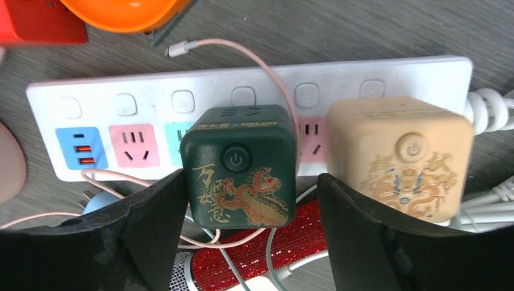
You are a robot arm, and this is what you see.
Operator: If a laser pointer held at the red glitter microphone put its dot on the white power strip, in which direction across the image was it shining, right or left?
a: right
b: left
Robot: b
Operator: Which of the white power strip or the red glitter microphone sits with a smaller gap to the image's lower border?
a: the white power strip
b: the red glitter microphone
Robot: b
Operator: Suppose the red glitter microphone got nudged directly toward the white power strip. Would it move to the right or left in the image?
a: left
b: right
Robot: a
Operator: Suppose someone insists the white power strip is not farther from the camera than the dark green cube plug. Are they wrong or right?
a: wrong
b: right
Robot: a
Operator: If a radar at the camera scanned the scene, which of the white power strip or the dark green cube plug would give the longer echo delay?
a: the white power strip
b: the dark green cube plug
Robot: a
